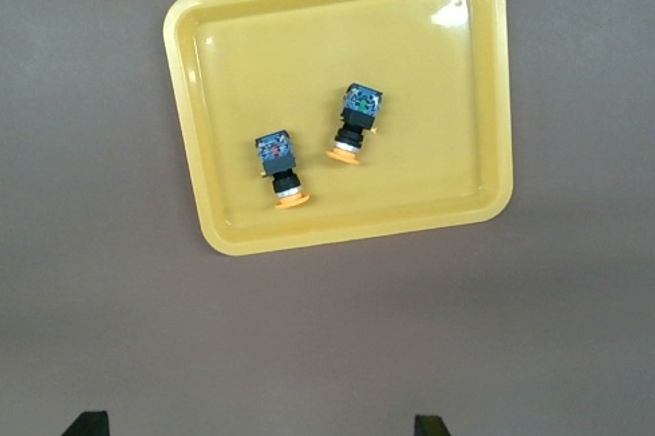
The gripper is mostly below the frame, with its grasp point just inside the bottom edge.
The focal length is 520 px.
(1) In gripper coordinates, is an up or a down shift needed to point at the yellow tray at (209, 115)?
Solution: The gripper should go up.
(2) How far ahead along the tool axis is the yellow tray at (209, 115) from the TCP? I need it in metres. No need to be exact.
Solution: I'd say 0.40m.
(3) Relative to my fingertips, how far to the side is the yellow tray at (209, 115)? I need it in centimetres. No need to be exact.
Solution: Approximately 8cm to the left.
